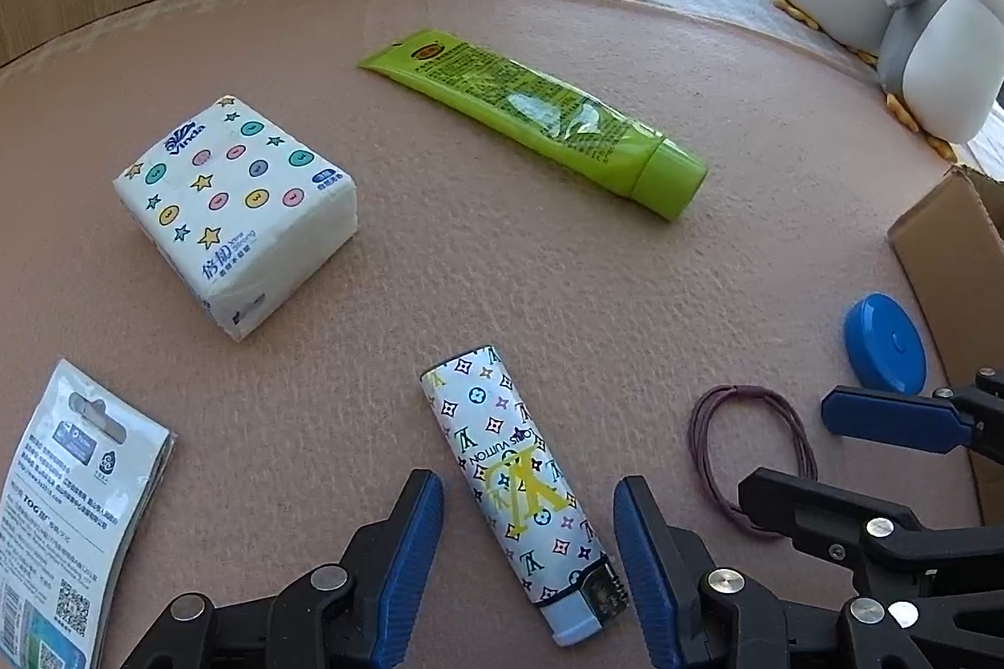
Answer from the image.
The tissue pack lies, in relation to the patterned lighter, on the left side of it in the image.
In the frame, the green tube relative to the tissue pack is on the right.
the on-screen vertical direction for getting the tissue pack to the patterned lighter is down
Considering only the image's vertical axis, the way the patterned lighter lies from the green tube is down.
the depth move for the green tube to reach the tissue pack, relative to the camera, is closer
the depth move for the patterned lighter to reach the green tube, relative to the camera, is farther
